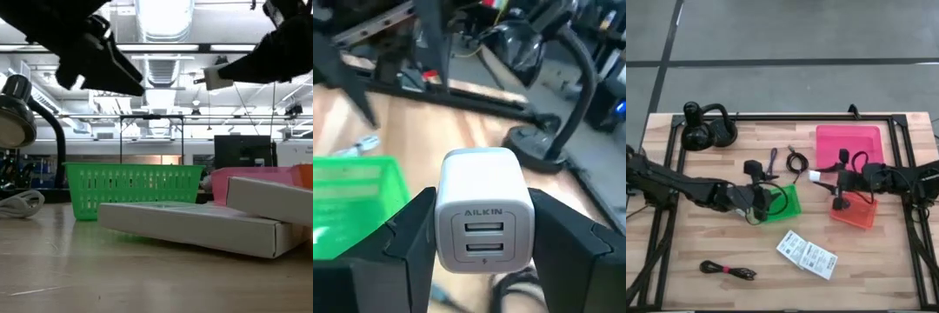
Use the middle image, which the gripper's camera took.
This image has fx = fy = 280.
Operator: The gripper tips — how far from the white USB charger block seen at x=485, y=209 (m)?
Robot: 0.024 metres
